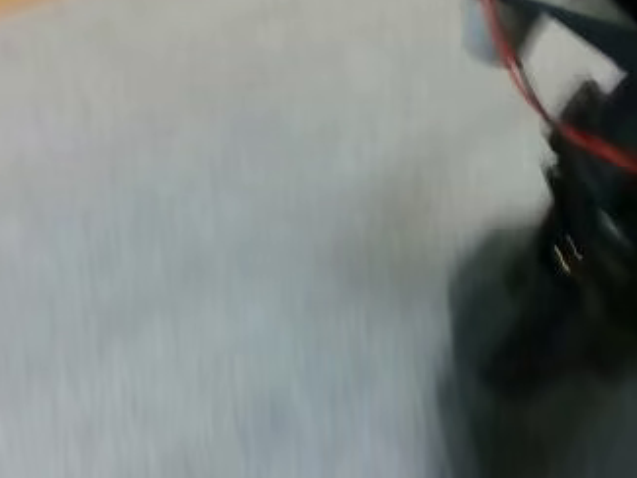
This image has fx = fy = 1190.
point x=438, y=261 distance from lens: 50.8 cm
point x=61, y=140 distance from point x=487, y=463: 23.4 cm
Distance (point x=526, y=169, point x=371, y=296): 10.1 cm
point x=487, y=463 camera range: 45.2 cm
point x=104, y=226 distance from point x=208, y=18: 12.9 cm
